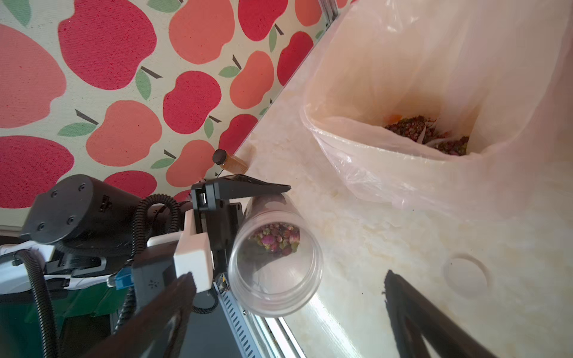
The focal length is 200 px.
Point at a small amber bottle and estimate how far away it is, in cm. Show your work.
Location: (225, 159)
Edges: (213, 154), (245, 171)
Size in the image = √((245 − 213)² + (171 − 154)²) = 36 px
Physical size ≈ 11.1 cm
Distance from the camera = focal length × physical size / size in the image = 200 × 11.1 / 36 = 61.7 cm
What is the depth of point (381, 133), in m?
0.21
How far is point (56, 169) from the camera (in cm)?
48.9
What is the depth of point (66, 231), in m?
0.15
